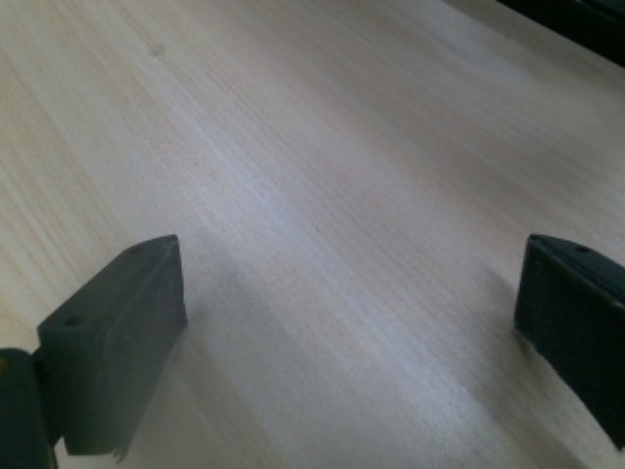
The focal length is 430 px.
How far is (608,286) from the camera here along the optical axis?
0.225 ft

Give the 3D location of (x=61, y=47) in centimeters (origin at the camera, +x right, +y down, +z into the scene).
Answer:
(-9.1, -6.8, 15.2)

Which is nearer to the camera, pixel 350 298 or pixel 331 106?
pixel 350 298

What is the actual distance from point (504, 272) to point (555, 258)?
0.097ft

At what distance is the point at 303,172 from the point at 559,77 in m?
0.093

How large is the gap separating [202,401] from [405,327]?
49mm

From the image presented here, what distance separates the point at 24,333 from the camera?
10.1cm

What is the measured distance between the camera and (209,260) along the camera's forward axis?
0.361 ft

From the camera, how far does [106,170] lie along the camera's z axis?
12.5 cm

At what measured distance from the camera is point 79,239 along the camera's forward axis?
0.114 meters

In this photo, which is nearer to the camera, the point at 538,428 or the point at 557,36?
the point at 538,428

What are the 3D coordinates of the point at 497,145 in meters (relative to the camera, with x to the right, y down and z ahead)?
(0.055, -0.027, 0.127)

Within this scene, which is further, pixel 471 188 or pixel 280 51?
pixel 280 51

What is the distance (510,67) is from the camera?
0.143m

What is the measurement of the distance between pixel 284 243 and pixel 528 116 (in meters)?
0.087

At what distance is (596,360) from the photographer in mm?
70

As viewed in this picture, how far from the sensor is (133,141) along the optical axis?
0.427ft
